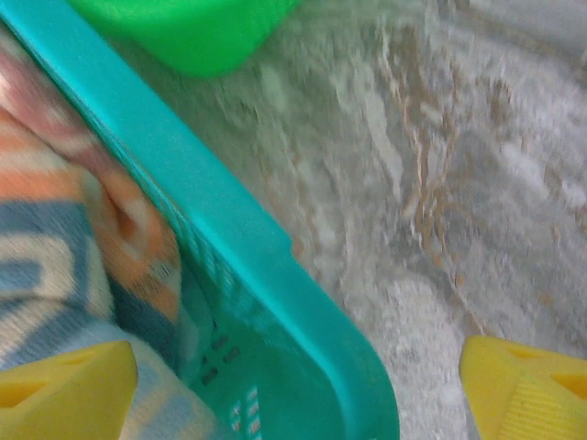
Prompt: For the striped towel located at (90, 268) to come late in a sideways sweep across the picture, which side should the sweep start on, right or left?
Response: Right

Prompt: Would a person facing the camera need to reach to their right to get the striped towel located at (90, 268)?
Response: Yes

